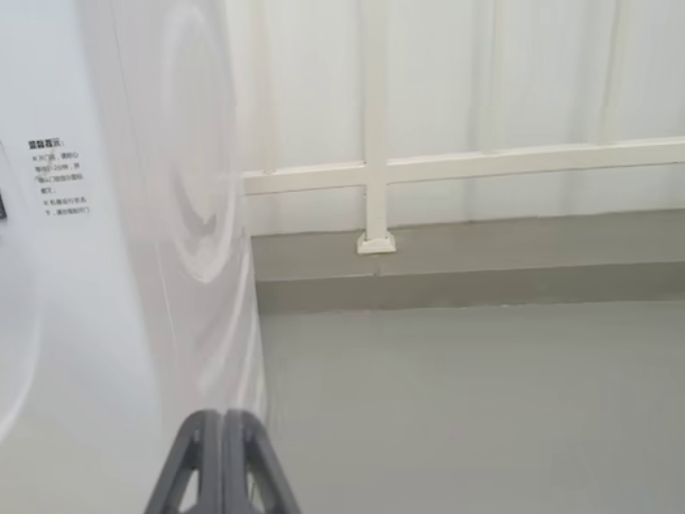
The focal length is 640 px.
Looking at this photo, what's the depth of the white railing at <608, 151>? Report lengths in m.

1.37 m.

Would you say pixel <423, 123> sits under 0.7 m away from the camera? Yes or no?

No.

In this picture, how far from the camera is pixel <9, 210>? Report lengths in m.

0.40 m.

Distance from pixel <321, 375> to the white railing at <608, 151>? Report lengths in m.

0.70 m.

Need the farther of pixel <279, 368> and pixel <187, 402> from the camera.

Pixel <279, 368>.

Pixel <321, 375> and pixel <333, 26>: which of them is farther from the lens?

Pixel <333, 26>.

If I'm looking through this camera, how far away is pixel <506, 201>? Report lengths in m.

1.50 m.

